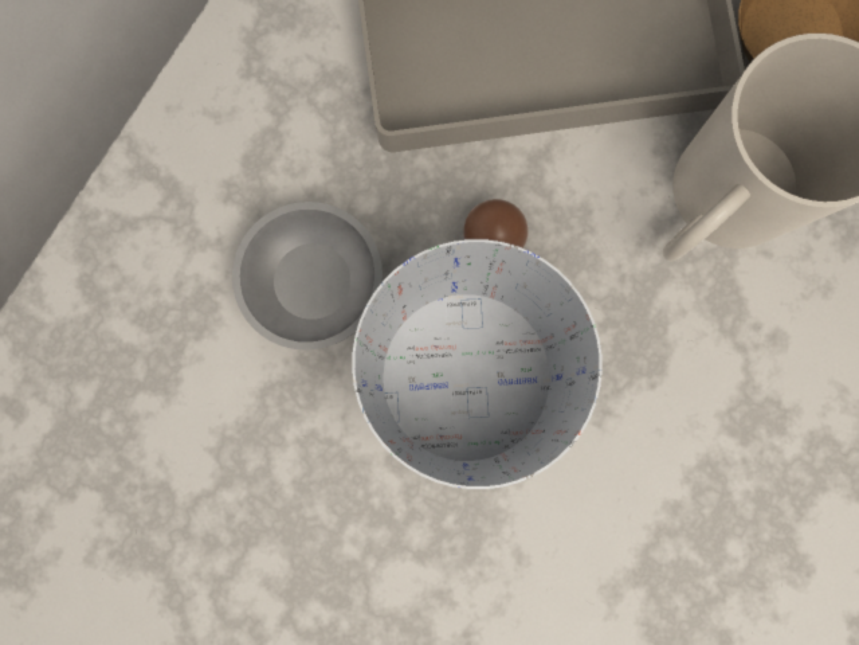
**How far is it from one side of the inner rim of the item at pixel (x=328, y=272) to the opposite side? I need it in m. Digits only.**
0.08

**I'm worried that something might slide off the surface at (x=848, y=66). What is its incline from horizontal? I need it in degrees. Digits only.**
88

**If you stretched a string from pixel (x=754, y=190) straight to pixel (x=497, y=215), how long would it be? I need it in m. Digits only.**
0.14

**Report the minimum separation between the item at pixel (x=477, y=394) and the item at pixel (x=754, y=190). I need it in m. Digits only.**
0.07

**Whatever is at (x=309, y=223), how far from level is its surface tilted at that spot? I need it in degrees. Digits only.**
49

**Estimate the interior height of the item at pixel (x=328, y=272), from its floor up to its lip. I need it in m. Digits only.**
0.02

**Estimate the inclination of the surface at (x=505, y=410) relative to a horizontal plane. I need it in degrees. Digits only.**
0

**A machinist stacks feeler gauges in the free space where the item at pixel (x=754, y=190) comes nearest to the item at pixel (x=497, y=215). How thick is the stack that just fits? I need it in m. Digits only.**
0.08

